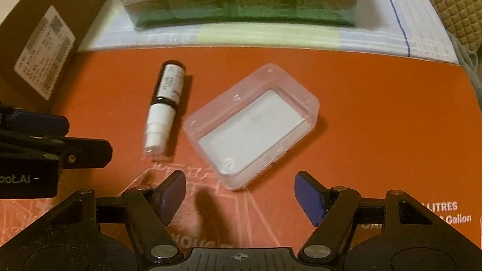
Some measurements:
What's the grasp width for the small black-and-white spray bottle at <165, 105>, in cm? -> Somewhere near 2.3 centimetres.
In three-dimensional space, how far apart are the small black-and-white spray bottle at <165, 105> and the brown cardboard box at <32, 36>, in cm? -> Around 19.3 centimetres, point to point.
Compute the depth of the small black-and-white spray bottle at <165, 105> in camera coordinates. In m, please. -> It's about 0.206 metres away.
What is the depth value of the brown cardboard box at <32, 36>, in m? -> Somewhere near 0.216 metres.
